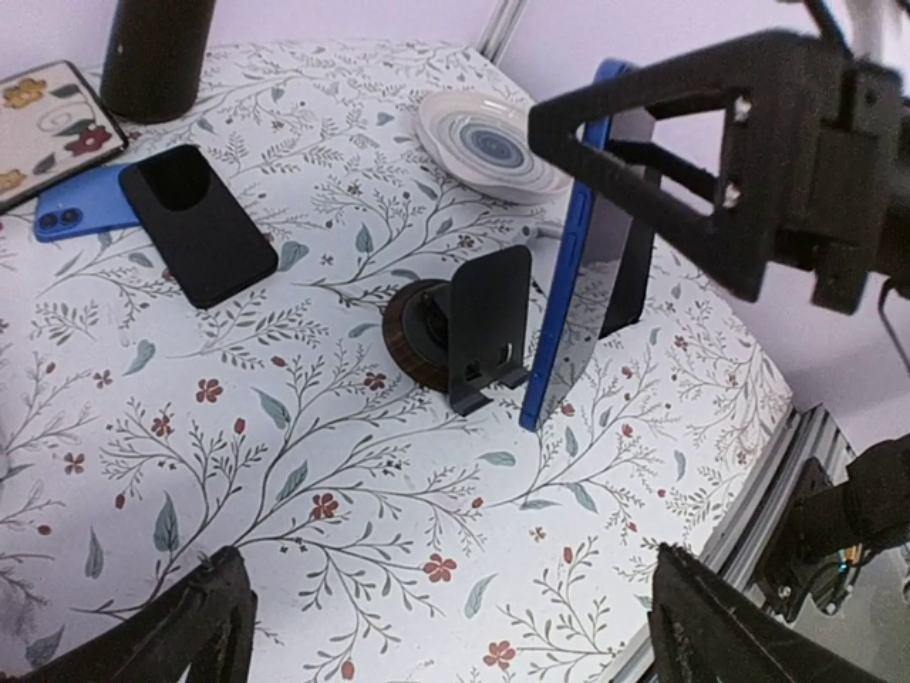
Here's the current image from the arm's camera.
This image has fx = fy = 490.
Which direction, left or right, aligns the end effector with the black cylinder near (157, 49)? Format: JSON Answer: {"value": "left"}
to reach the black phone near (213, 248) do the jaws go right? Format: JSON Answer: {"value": false}
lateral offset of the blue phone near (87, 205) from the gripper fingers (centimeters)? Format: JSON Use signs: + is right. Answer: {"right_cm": -27.3}
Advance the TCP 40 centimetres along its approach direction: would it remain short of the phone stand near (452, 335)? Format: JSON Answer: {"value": false}
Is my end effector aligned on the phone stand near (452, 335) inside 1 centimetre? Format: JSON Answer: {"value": false}
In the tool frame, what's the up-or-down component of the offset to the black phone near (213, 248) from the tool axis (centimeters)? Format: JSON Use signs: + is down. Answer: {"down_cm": -1.0}
